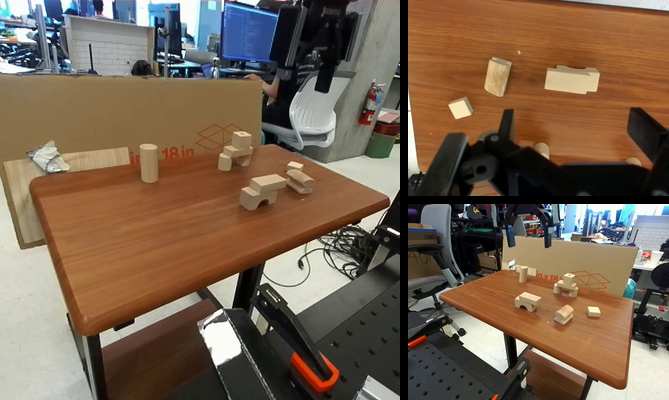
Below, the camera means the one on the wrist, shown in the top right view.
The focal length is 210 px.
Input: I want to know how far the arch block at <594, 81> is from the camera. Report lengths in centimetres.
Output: Approximately 30.6cm.
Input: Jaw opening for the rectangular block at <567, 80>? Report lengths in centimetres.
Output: Approximately 3.1cm.
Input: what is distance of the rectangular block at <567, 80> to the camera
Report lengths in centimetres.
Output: Approximately 29.7cm.
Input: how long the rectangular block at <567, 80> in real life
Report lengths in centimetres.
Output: Approximately 5.9cm.
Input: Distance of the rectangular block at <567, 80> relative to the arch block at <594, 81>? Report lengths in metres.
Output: Approximately 0.041m.
